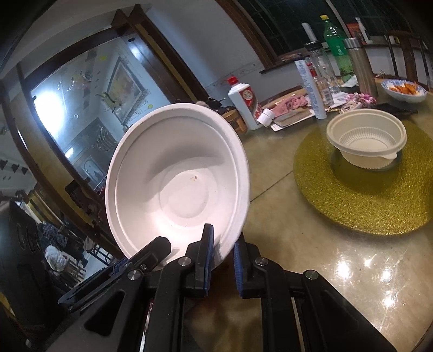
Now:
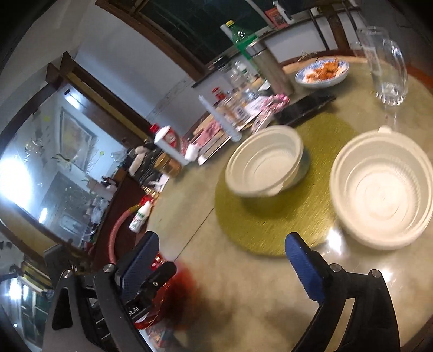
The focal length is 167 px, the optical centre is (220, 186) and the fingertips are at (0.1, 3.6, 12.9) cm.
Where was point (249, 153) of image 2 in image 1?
[348, 125]
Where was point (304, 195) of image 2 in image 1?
[398, 180]
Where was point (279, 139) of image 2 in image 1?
[380, 123]
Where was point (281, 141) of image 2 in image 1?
[382, 126]
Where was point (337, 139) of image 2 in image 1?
[425, 145]
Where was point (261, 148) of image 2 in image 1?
[359, 126]
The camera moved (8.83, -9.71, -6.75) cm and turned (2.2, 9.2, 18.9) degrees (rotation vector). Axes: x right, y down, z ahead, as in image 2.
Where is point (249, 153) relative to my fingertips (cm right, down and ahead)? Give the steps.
Match in image 1: (348, 125)
Lens distortion: too large to triangulate
Estimated depth ≈ 32.5 cm
Right of the camera ≈ 5.7 cm
Down from the camera ≈ -6.6 cm
From the fingertips = (right, down, depth) - fingertips = (5.7, -6.6, 32.5) - (0.1, 3.6, 12.9) = (5.6, -10.2, 19.6) cm
Between the fingers? no
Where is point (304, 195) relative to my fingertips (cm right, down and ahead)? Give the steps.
Match in image 1: (398, 180)
Lens distortion: too large to triangulate
Estimated depth ≈ 23.9 cm
Right of the camera ≈ 13.2 cm
Down from the camera ≈ 1.4 cm
From the fingertips = (right, down, depth) - fingertips = (13.2, 1.4, 23.9) - (0.1, 3.6, 12.9) = (13.1, -2.2, 11.0) cm
Between the fingers? no
